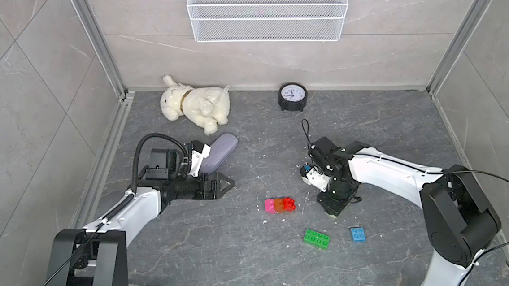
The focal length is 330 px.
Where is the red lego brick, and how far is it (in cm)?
(289, 204), 90.8 cm
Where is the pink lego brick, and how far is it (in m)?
(269, 205), 0.903 m
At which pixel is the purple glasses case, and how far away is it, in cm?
(221, 145), 103.7 cm
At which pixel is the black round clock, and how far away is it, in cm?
(293, 96), 117.4 cm
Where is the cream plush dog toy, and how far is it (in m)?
(207, 107), 1.032 m
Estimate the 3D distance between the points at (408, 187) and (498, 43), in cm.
68.3
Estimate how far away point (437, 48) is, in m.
1.130
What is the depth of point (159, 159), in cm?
72.5
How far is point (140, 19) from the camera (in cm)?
104.1
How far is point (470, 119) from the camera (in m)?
1.090
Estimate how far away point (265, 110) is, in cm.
116.6
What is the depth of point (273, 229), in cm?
89.2
